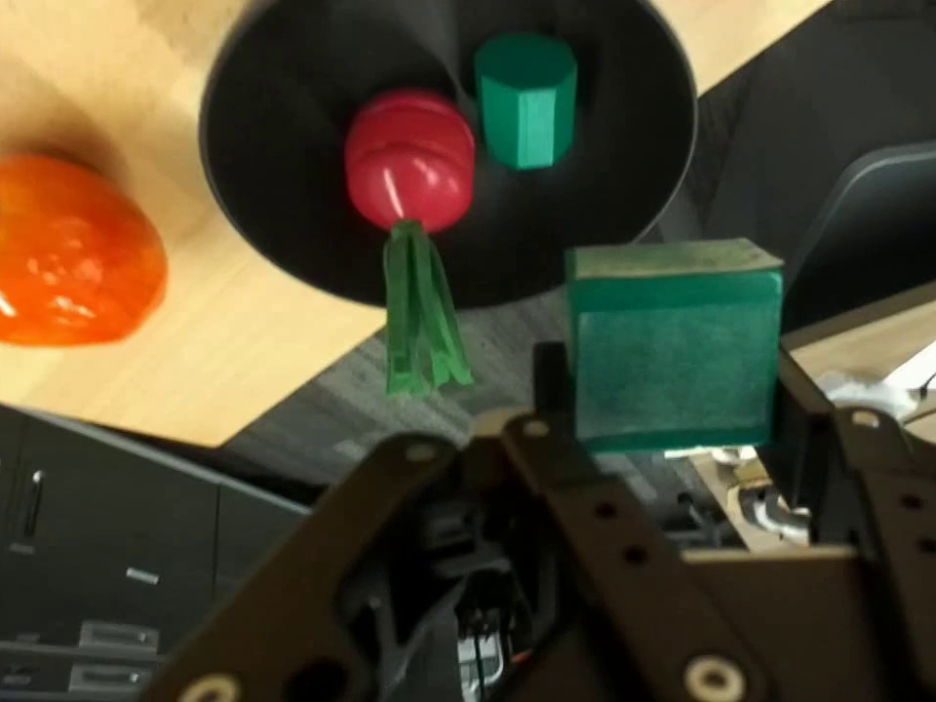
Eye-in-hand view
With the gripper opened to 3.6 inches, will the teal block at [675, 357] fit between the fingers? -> Yes
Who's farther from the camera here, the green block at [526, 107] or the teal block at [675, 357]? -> green block
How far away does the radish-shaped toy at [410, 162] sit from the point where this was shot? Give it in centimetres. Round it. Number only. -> 27
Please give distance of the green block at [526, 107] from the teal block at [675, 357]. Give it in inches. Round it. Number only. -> 6
